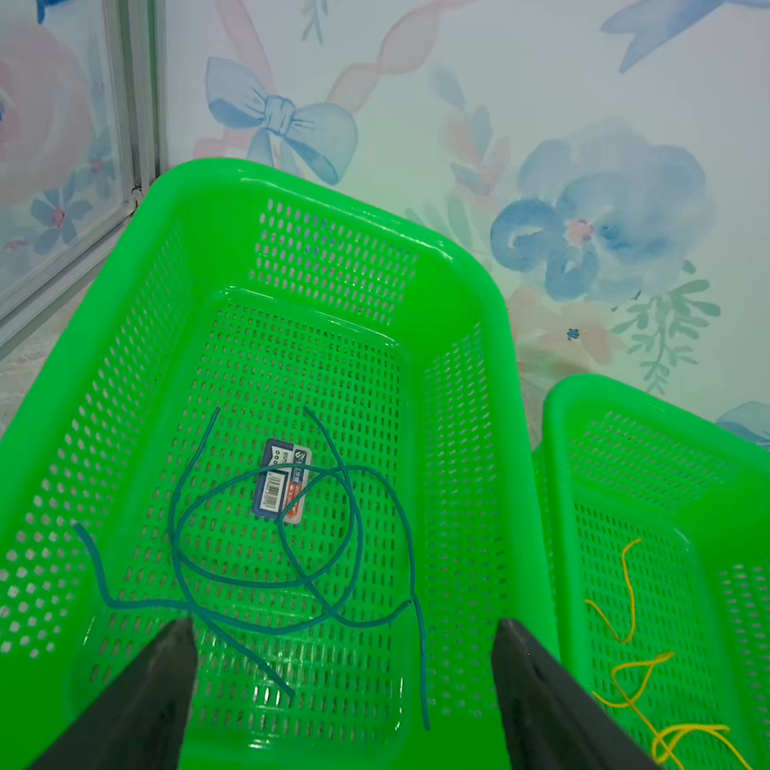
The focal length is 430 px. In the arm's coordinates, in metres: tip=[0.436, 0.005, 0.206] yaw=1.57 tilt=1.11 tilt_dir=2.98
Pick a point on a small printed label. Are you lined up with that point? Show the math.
Small printed label: pixel (280, 485)
Going straight down, the gripper lands at: (241, 682)
Offset right in the picture ≈ 0.011 m
Offset up in the picture ≈ 0.110 m
Picture right, in the arm's axes = (cos(yaw), sin(yaw)) = (cos(1.57), sin(1.57)) = (0.001, 1.000)
Picture up, in the arm's axes = (-sin(yaw), cos(yaw)) = (-1.000, 0.001)
Move = offset right · picture right + offset up · picture up = 0.011 · (0.001, 1.000) + 0.110 · (-1.000, 0.001) = (-0.110, 0.011) m
Goal = tip + move = (0.436, 0.005) + (-0.110, 0.011) = (0.326, 0.016) m
Distance to move = √((-0.110)² + 0.011²) = 0.111 m
Lined up (within 0.02 m)? 0.111 ≥ 0.02, so no
